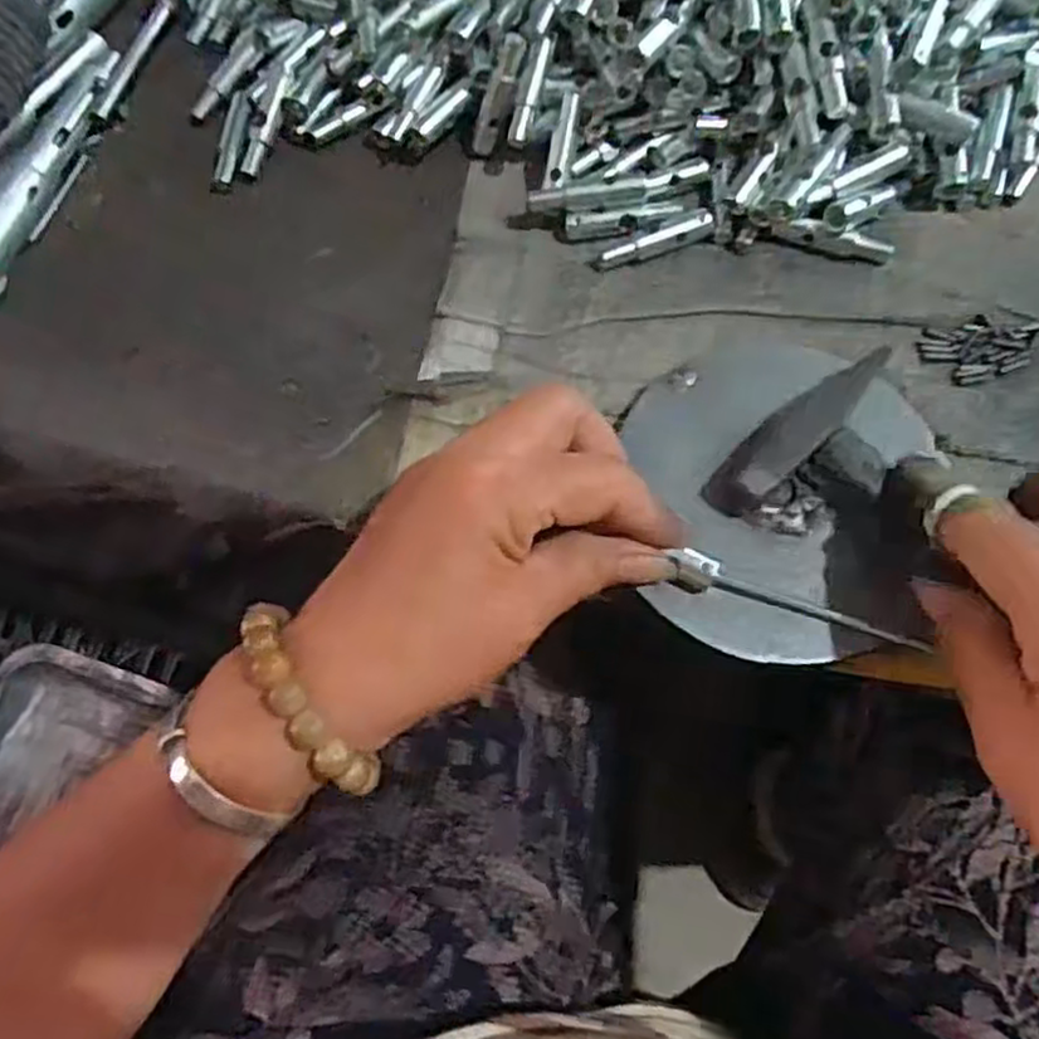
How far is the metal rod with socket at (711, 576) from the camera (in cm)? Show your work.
Endpoints: (671, 549), (931, 653)
Physical size ≈ 9.7 cm
Size in the image = √((931 - 671)² + (653 - 549)²) = 280 px
Focal length ≈ 890 px
Distance from the camera = focal length · physical size / size in the image = 890 · 9.7 / 280 = 30.8 cm
